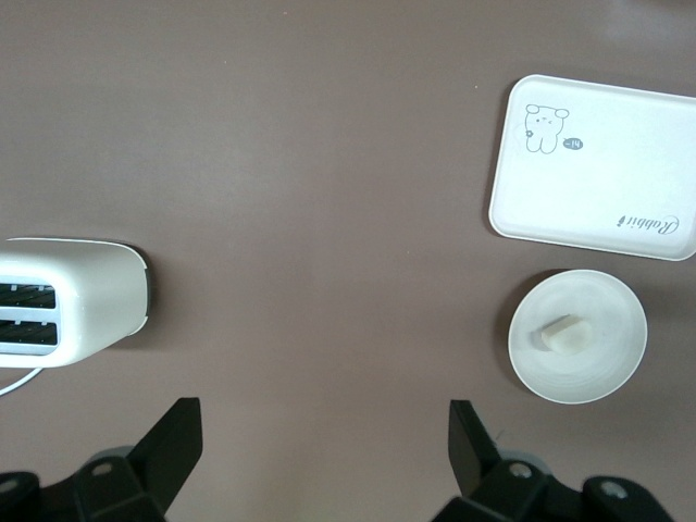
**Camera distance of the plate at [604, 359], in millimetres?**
619 mm

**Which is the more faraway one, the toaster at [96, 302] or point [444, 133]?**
point [444, 133]

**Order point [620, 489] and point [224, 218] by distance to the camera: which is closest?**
point [620, 489]

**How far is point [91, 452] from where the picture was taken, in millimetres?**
641 mm

